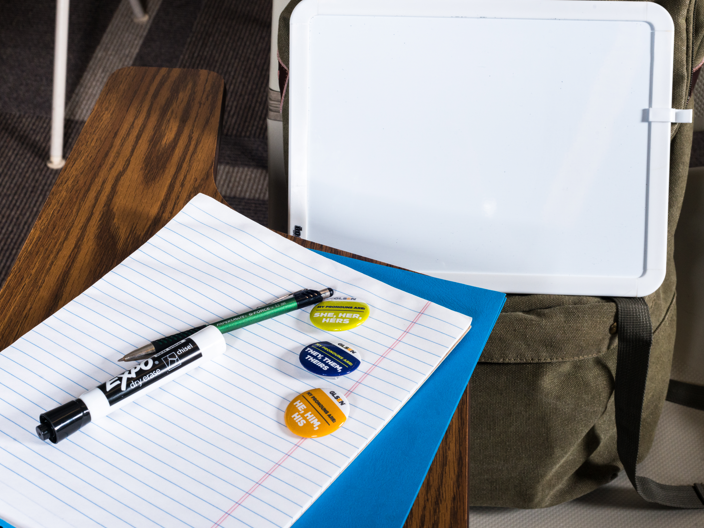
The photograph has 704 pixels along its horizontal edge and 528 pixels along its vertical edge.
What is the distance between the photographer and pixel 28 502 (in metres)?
0.36

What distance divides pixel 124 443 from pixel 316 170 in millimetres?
361

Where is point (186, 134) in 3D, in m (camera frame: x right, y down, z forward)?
(-0.17, -0.13, 0.66)

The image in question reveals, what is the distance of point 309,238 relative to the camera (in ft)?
2.27

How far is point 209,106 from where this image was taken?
2.27 feet

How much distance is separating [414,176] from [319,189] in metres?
0.10

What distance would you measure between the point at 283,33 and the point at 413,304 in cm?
43

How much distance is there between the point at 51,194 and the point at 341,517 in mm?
402

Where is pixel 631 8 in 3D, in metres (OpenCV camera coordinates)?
(0.27, -0.25, 0.65)

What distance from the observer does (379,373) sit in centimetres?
44

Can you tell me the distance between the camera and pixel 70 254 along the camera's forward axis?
54cm

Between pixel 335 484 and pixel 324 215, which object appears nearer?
pixel 335 484

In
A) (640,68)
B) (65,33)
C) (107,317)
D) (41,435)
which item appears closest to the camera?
(41,435)

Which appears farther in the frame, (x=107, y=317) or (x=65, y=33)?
(x=65, y=33)

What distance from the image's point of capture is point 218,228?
1.76 ft

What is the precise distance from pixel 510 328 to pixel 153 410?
1.32 feet

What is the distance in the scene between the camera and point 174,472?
1.25 ft

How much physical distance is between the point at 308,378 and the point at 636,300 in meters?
0.41

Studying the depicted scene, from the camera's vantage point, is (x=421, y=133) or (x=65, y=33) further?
(x=65, y=33)

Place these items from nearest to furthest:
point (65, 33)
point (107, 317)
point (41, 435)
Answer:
point (41, 435)
point (107, 317)
point (65, 33)

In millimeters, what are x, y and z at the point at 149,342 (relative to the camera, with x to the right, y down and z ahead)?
(-137, 53, 447)

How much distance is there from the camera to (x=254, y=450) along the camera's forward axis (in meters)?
0.39

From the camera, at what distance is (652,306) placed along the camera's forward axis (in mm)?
750
